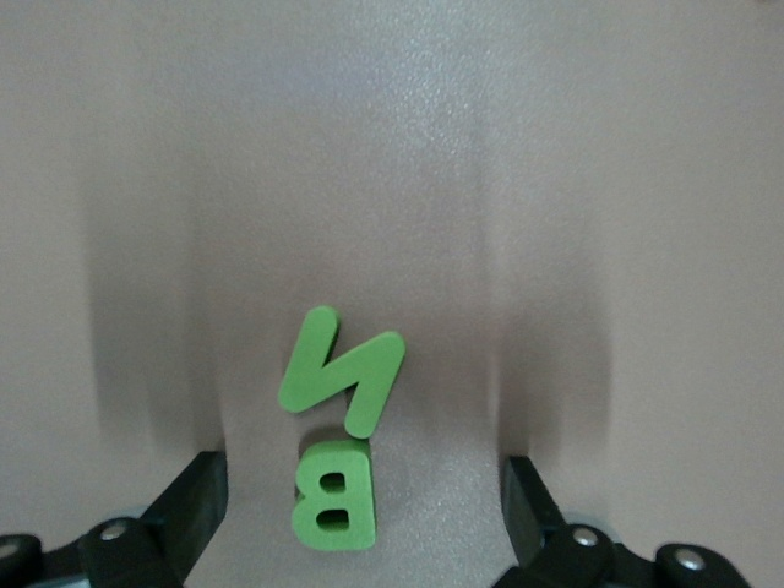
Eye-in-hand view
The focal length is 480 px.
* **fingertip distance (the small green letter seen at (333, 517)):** 2.3cm
